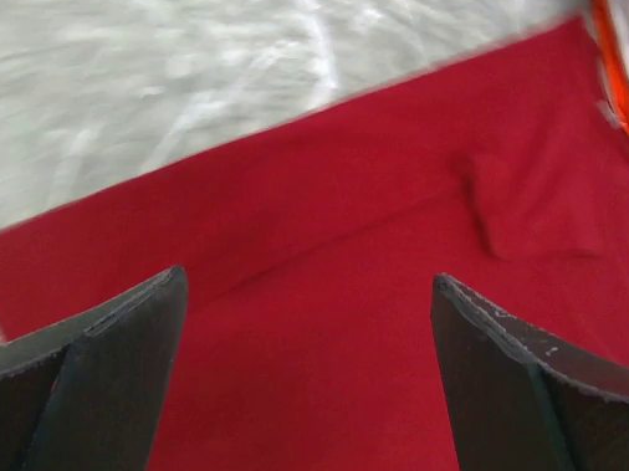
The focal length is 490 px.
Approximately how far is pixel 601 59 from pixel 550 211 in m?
0.245

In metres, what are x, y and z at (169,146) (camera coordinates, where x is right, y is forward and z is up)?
(-0.099, 0.334, 0.061)

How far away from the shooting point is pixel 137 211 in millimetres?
312

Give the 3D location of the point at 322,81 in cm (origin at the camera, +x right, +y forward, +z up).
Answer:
(0.7, 39.7, 12.7)

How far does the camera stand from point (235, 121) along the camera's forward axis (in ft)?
1.174

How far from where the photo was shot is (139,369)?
11.6 cm

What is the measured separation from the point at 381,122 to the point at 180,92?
165 mm

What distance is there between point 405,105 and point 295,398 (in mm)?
262

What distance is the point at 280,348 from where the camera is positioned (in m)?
0.341

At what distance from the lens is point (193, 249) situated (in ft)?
1.054

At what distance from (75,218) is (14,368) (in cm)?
24.5

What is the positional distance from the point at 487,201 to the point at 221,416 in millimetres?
292

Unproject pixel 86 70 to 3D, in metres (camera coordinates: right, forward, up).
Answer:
(-0.150, 0.318, 0.109)

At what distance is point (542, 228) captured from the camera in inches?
18.48

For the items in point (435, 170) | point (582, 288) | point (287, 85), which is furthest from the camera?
point (582, 288)

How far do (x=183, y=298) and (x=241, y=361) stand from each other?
0.618ft

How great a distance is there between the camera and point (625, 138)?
568 mm

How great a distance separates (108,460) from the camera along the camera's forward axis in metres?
0.101

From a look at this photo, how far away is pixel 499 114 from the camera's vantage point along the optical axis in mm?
475

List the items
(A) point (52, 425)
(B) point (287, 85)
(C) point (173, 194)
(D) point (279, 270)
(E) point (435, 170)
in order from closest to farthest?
(A) point (52, 425) < (C) point (173, 194) < (D) point (279, 270) < (B) point (287, 85) < (E) point (435, 170)

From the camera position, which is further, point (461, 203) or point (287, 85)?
point (461, 203)

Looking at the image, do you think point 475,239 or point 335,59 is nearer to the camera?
point 335,59

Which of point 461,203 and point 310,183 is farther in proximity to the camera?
point 461,203
